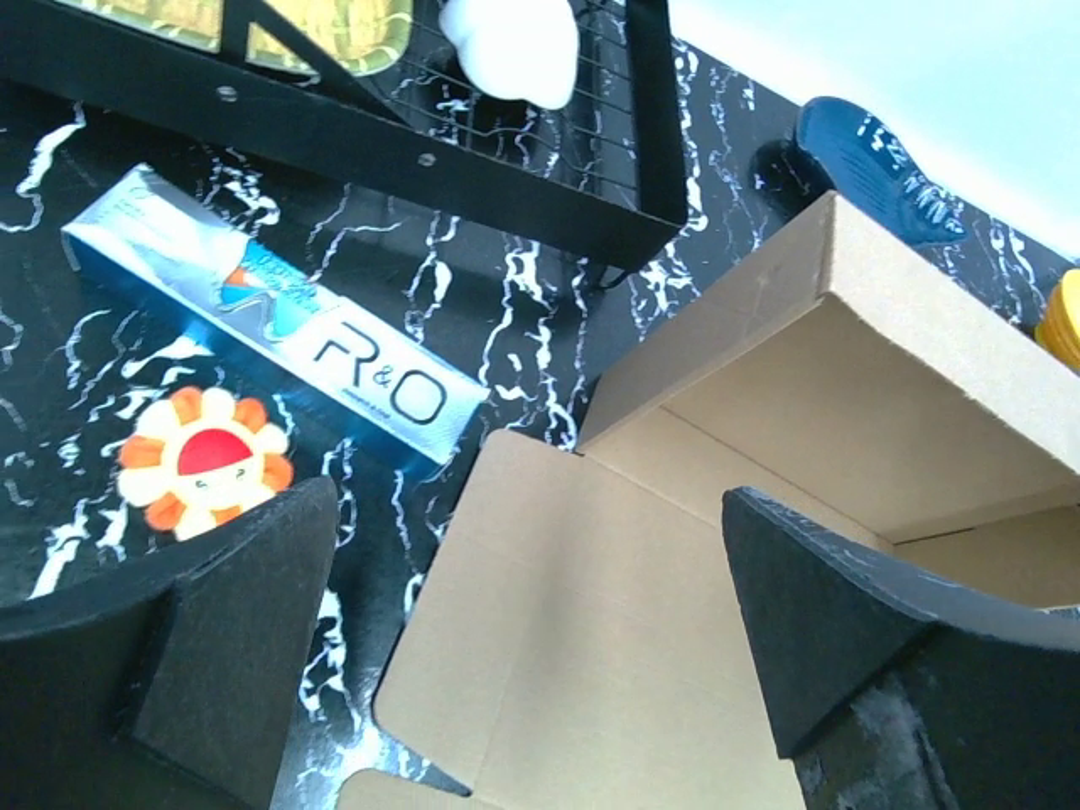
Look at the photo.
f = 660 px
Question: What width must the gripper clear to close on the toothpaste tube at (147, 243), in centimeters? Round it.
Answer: It measures about 5 cm.

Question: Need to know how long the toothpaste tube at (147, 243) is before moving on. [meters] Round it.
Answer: About 0.18 m.

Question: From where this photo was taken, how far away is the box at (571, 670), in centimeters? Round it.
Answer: It's 33 cm away.

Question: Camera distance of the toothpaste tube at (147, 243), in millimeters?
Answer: I'd estimate 277 mm.

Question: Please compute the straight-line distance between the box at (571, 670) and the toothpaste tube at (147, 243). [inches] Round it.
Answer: About 11 in.

